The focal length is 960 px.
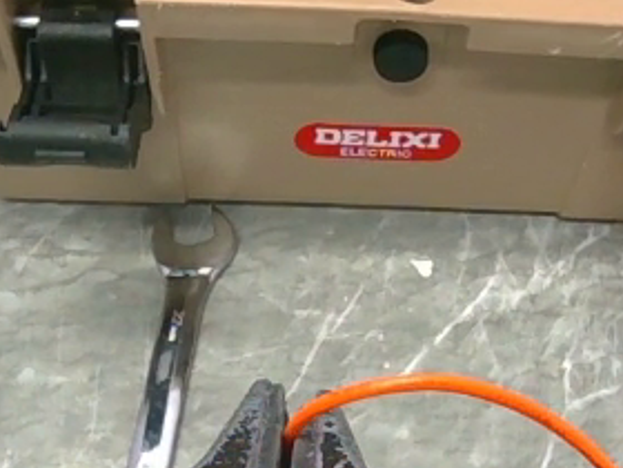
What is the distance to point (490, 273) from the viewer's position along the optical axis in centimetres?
50.4

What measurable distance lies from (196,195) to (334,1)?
0.175m

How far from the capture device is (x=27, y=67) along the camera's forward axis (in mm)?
393

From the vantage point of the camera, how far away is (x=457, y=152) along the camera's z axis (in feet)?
1.540

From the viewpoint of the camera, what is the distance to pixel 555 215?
1.727 ft

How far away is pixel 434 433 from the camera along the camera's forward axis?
450 mm

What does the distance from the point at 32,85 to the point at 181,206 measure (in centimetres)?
13.9

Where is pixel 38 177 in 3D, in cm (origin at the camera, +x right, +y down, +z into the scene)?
(-13.7, -2.8, 49.1)

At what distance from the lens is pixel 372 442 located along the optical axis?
0.447 meters

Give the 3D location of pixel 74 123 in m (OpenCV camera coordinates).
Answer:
(-0.085, -0.039, 0.353)

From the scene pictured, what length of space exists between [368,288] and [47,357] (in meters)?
0.163

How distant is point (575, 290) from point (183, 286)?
20.3 cm

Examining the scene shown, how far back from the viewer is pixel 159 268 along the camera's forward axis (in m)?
0.495

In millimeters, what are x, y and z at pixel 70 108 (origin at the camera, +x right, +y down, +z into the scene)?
(-95, -49, 385)

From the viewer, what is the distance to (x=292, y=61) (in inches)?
16.33

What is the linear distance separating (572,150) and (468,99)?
0.067m

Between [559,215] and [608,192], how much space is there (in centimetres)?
3.4

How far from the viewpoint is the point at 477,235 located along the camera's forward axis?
518 mm
